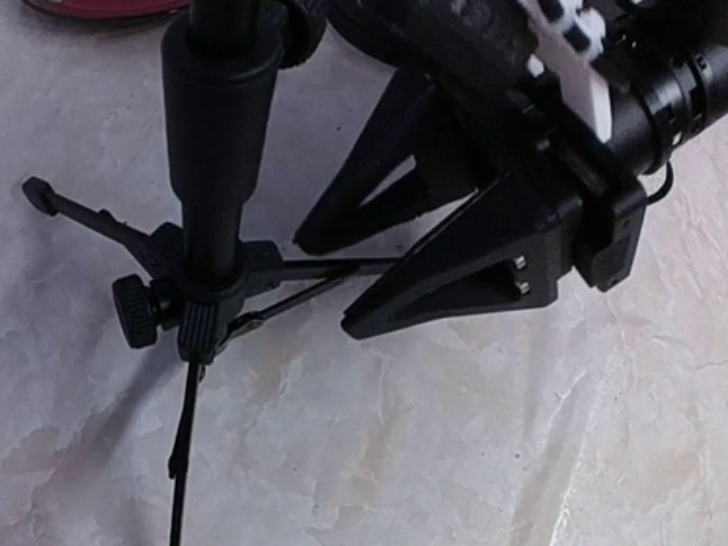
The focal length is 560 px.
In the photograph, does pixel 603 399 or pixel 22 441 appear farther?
pixel 603 399

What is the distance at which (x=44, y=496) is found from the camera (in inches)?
6.87

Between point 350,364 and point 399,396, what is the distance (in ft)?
0.081

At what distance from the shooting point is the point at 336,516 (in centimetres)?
20.3

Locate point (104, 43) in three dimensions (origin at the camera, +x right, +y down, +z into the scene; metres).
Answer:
(-0.142, -0.132, 0.269)

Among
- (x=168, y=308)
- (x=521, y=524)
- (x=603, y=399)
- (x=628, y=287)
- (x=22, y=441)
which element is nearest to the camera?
(x=168, y=308)

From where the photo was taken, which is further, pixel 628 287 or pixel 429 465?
pixel 628 287

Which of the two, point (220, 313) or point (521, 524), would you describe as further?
point (521, 524)

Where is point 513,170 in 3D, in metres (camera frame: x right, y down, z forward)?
(0.045, -0.031, 0.162)

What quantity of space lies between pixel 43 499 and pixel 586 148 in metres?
0.226

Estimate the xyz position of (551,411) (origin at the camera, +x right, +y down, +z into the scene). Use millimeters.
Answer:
(89, 64, 247)

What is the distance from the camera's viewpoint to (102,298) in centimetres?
21.3

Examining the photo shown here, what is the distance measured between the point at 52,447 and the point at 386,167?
0.545ft

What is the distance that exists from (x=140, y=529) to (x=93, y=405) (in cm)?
5.2

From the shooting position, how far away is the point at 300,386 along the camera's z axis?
22.1 centimetres

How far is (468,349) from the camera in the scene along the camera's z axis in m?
0.248

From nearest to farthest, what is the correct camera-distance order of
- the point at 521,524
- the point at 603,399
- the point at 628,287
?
the point at 521,524, the point at 603,399, the point at 628,287

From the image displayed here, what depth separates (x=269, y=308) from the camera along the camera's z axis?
23.0 cm

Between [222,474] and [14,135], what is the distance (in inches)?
7.60

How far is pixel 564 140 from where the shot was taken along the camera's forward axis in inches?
6.34

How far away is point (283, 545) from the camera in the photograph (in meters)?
0.193

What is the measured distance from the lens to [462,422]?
0.233 m
